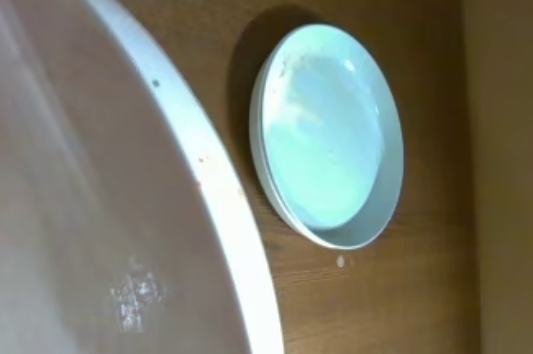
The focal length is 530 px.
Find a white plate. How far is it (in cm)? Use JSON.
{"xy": [323, 117], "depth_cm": 46.8}
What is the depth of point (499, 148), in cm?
66.9
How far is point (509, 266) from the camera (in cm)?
66.6
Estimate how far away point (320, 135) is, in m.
0.46
